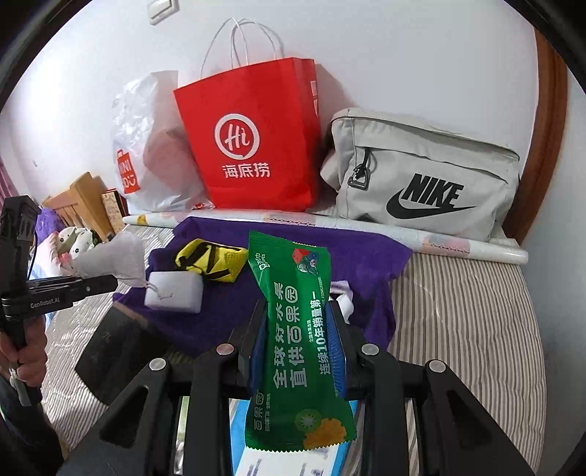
How much distance separates the camera from the spot at pixel (399, 345)? Answer: around 0.222 m
the spot at pixel (269, 335) or the spot at pixel (437, 234) nearer to camera Answer: the spot at pixel (269, 335)
Please compute the straight-line distance between the spot at pixel (269, 335) and the spot at pixel (132, 130). Answer: around 0.482 m
How long would a straight line from the spot at pixel (399, 345) to the spot at pixel (437, 234) be? Answer: around 0.176 m
